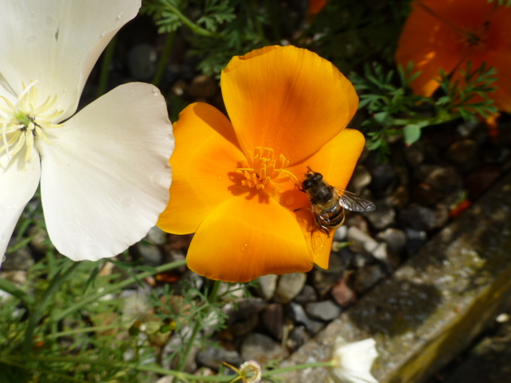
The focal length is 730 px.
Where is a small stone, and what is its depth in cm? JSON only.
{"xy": [261, 348], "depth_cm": 24.1}
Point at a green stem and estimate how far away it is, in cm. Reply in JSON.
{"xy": [114, 289], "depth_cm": 19.8}
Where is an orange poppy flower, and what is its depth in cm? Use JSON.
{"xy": [260, 164], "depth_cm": 17.3}
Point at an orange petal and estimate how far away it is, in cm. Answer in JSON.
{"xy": [334, 175], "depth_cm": 17.7}
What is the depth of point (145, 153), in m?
0.146
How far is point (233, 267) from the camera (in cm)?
16.0
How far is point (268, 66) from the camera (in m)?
0.165
